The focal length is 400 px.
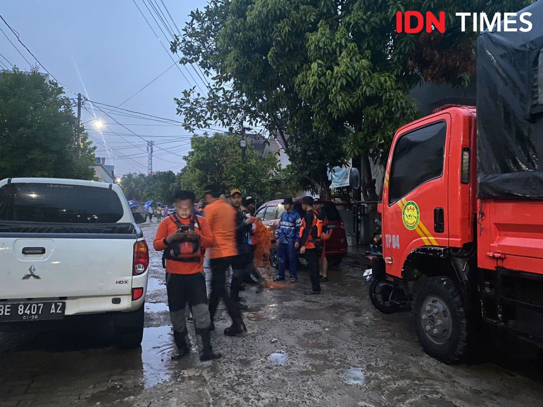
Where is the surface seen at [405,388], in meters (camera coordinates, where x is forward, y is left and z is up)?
(3.47, -1.15, -1.59)

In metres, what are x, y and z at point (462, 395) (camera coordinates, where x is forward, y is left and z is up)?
(3.34, -1.58, -1.59)

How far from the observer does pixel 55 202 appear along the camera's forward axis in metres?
4.71

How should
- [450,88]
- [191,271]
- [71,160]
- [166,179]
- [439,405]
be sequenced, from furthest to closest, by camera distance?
[166,179] > [71,160] > [450,88] > [191,271] > [439,405]

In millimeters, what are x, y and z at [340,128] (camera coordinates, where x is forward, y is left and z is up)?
(9797, -1679, 1824)

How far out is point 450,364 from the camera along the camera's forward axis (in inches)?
155

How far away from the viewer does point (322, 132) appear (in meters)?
9.72

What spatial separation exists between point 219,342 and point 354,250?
9.25 m

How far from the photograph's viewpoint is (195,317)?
414cm

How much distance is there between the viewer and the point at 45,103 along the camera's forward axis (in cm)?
1353

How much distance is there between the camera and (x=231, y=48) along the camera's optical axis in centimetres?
1005

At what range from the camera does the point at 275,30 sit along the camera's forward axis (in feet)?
29.9

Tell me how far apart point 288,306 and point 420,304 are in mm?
2438

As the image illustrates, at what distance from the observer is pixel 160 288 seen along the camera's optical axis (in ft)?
25.4

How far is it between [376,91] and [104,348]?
6.55 meters

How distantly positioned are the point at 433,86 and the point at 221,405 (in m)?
11.6

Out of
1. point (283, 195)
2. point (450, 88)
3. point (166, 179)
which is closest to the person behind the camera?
point (450, 88)

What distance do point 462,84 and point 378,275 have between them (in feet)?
22.1

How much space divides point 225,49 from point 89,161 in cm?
1098

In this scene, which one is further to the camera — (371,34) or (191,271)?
(371,34)

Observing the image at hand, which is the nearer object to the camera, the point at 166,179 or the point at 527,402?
the point at 527,402

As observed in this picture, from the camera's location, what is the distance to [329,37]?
834 centimetres

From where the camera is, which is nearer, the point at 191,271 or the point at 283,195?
the point at 191,271
